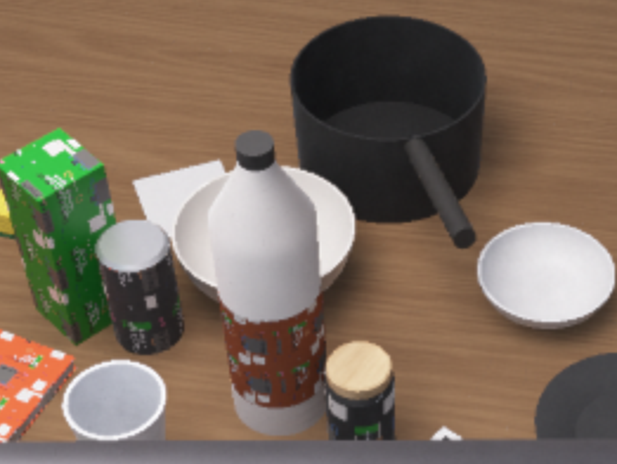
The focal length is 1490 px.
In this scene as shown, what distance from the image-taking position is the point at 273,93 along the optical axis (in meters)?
1.703

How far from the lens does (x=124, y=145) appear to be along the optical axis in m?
1.651

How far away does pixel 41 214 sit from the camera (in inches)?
52.15

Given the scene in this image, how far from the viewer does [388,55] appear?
64.40 inches

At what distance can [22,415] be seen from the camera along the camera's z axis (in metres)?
1.371

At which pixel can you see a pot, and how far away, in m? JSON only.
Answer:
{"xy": [393, 98], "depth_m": 1.675}

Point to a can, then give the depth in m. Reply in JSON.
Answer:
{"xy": [140, 287], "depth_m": 1.364}

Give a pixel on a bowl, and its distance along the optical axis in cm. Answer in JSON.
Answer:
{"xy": [544, 275], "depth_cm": 147.5}

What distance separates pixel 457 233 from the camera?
1328 mm
